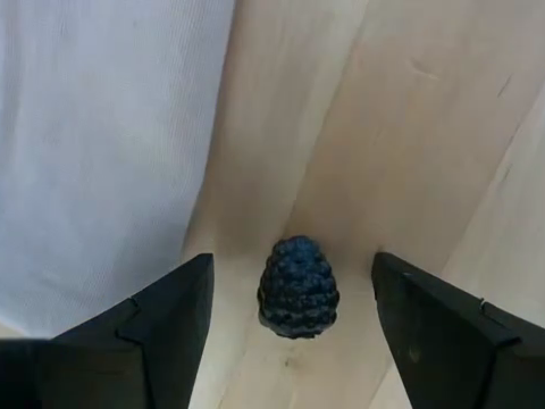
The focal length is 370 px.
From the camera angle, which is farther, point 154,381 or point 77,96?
point 77,96

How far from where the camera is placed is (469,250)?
0.328 ft

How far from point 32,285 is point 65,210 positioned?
0.021m

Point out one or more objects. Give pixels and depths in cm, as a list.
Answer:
- dark blackberry (296, 288): 9.5 cm
- pale sheet (57, 136): 9.2 cm

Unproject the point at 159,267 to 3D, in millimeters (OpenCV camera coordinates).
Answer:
(-30, 17, 97)

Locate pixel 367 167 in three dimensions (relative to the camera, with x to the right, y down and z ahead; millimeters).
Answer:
(25, -10, 97)

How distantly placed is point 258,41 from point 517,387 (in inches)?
3.40

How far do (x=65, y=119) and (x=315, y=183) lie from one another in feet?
0.216

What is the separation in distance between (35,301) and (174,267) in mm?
36

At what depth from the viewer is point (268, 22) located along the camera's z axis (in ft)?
0.295

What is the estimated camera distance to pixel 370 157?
3.79 inches

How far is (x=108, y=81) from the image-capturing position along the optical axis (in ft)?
0.286

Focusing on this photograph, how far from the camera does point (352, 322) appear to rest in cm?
10.9

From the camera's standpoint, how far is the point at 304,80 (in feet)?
0.304

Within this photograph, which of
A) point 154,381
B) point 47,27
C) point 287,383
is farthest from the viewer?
point 287,383

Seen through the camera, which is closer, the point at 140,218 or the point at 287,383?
the point at 140,218

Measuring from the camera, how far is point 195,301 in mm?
83

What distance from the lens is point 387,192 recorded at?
0.098m
